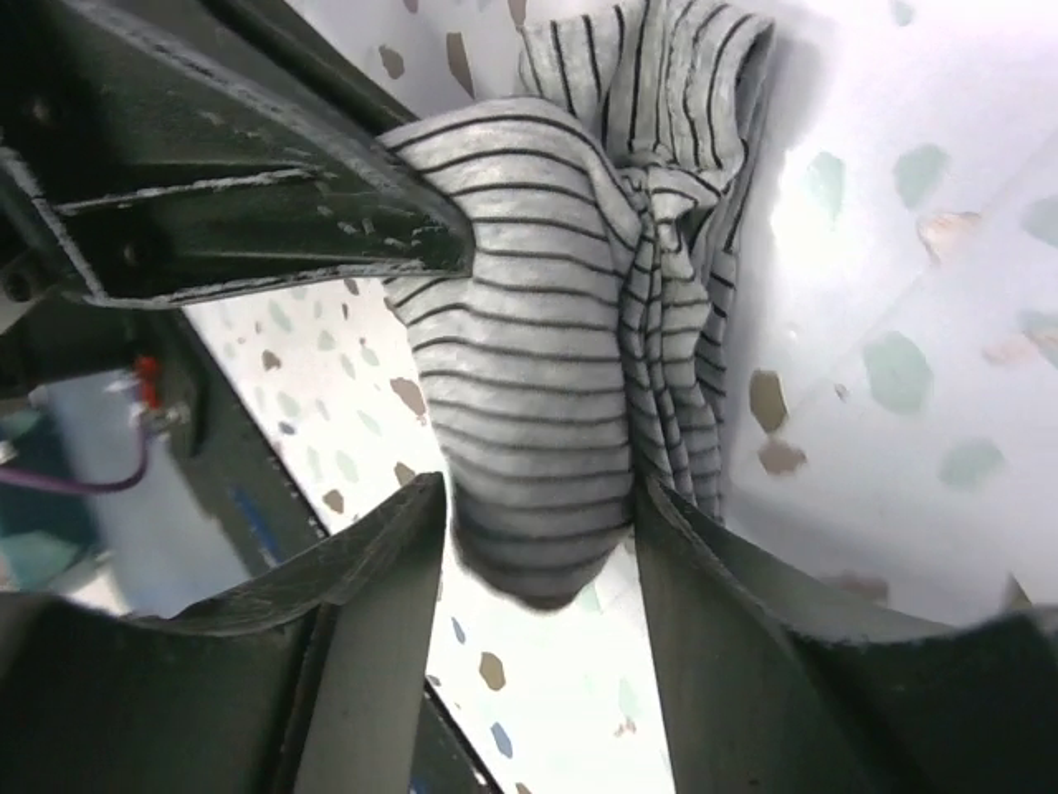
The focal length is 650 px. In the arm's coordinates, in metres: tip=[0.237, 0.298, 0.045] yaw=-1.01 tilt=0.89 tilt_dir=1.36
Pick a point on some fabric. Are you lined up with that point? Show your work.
Fabric: at (571, 359)
Spot straight below the gripper: (536, 485)
Gap right in the image: about 0.014 m
Gap up in the image: about 0.032 m
Image right, in the arm's axes = (cos(yaw), sin(yaw)) = (cos(-1.01), sin(-1.01)) = (0.532, -0.847)
Image up, in the arm's axes = (-sin(yaw), cos(yaw)) = (0.847, 0.532)
Move = gap right * image right + gap up * image up = 0.014 * (0.532, -0.847) + 0.032 * (0.847, 0.532) = (0.035, 0.005) m
Target = tip + move = (0.237, 0.298) + (0.035, 0.005) = (0.272, 0.303) m
Length of the move = sqrt(0.035^2 + 0.005^2) = 0.035 m
Lined up (within 0.02 m)? 0.035 >= 0.02, so no
